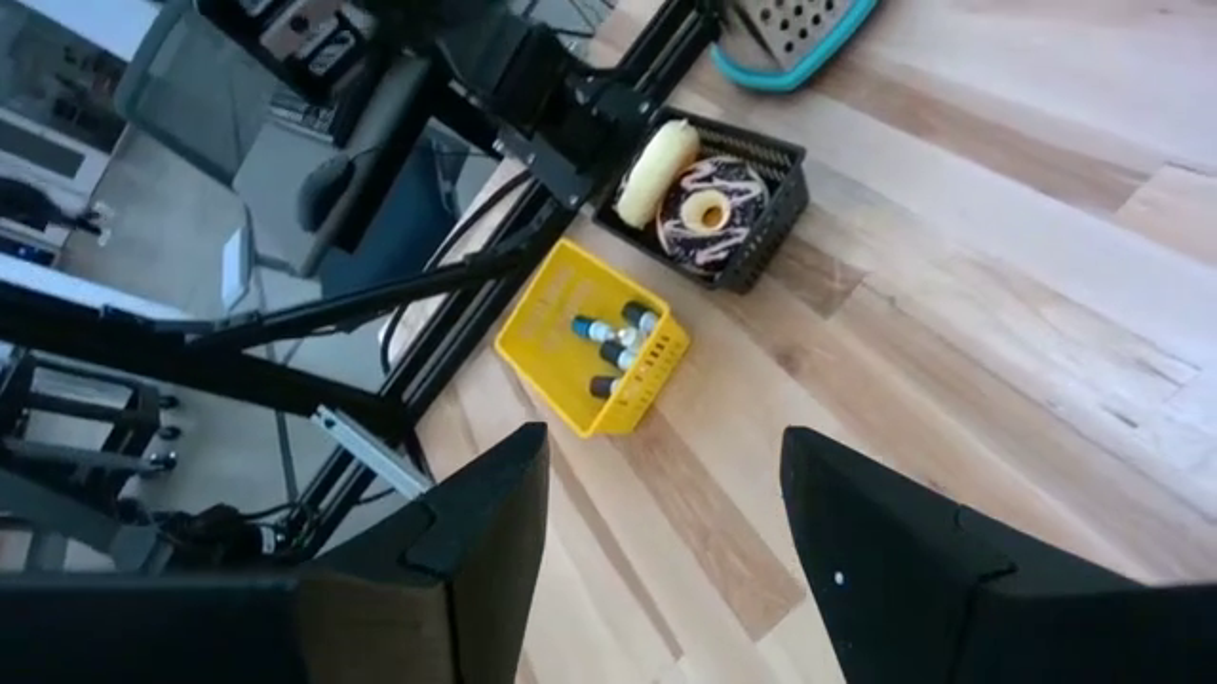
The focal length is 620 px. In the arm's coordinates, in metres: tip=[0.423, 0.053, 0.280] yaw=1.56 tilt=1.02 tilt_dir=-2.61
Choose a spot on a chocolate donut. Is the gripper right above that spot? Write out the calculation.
Chocolate donut: pixel (698, 206)
Where the gripper would land: (1006, 579)
Offset right in the picture ≈ -0.121 m
Offset up in the picture ≈ 0.255 m
Picture right, in the arm's axes = (cos(yaw), sin(yaw)) = (cos(1.56), sin(1.56)) = (0.011, 1.000)
Picture up, in the arm's axes = (-sin(yaw), cos(yaw)) = (-1.000, 0.011)
Move = offset right × picture right + offset up × picture up = -0.121 × (0.011, 1.000) + 0.255 × (-1.000, 0.011) = (-0.256, -0.118) m
Goal = tip + move = (0.423, 0.053) + (-0.256, -0.118) = (0.167, -0.065) m
Length of the move = √((-0.256)² + (-0.118)²) = 0.282 m
Lined up (within 0.02 m)? 0.282 ≥ 0.02, so no
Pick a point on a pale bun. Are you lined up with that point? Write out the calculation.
Pale bun: pixel (656, 168)
Where the gripper would land: (1006, 579)
Offset right in the picture ≈ -0.133 m
Offset up in the picture ≈ 0.275 m
Picture right, in the arm's axes = (cos(yaw), sin(yaw)) = (cos(1.56), sin(1.56)) = (0.011, 1.000)
Picture up, in the arm's axes = (-sin(yaw), cos(yaw)) = (-1.000, 0.011)
Move = offset right × picture right + offset up × picture up = -0.133 × (0.011, 1.000) + 0.275 × (-1.000, 0.011) = (-0.276, -0.130) m
Goal = tip + move = (0.423, 0.053) + (-0.276, -0.130) = (0.147, -0.077) m
Length of the move = √((-0.276)² + (-0.130)²) = 0.305 m
Lined up (within 0.02 m)? 0.305 ≥ 0.02, so no
